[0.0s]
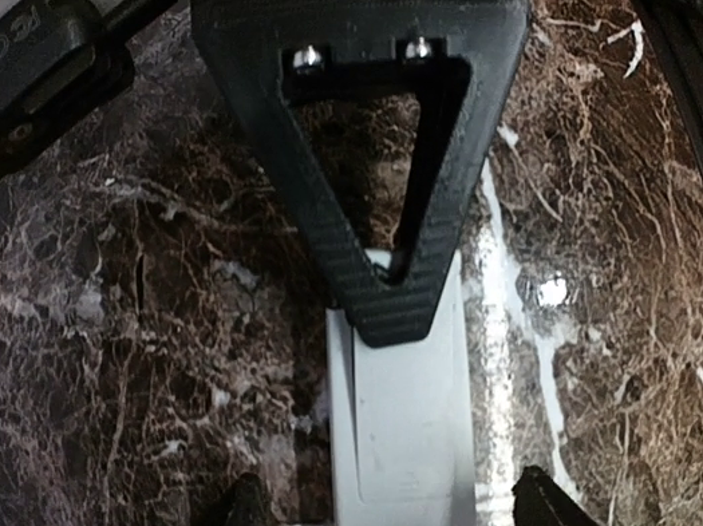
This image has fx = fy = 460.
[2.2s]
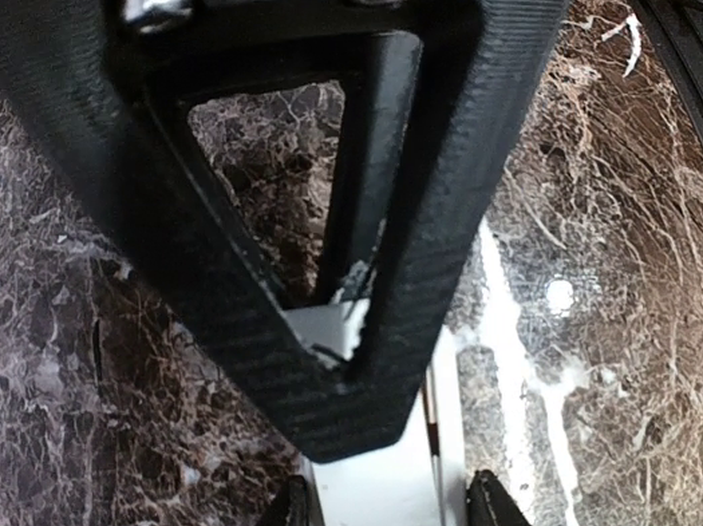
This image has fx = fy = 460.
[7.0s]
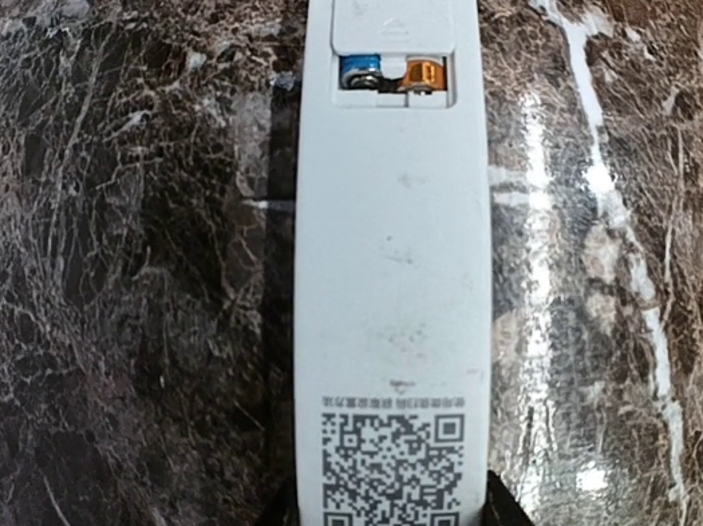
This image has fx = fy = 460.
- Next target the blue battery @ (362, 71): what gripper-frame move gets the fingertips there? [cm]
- left by 0.6 centimetres; up by 8.4 centimetres; forward by 2.7 centimetres
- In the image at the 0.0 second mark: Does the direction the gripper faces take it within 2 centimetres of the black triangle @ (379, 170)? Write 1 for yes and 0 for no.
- 0
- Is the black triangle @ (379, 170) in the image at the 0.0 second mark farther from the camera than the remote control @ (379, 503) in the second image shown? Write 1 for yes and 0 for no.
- 1
